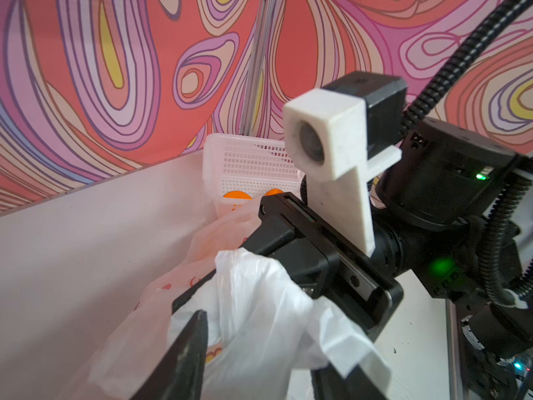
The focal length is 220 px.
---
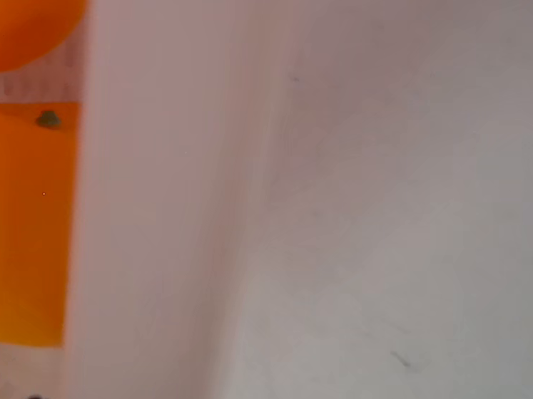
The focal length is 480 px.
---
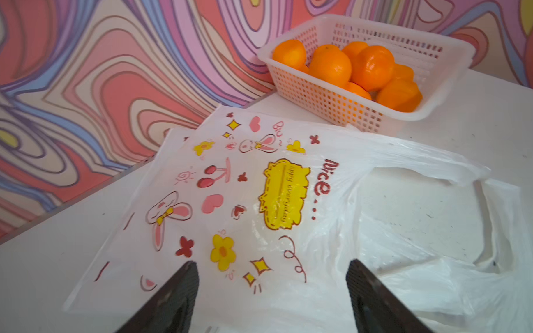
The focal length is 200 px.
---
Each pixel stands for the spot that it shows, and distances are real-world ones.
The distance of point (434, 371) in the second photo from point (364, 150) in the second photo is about 2.4in.
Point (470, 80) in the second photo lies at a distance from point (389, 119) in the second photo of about 0.8in.
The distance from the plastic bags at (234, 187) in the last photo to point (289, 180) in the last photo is 3.2in.
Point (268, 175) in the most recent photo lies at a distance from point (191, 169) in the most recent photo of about 5.2in.
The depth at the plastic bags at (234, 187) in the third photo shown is 11.4in.
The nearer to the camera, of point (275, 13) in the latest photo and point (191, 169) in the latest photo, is point (191, 169) in the latest photo.
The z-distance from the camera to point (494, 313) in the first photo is 14.4in.
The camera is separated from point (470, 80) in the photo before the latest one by 6.2in.
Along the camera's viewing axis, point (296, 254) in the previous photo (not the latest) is 6.8in out.
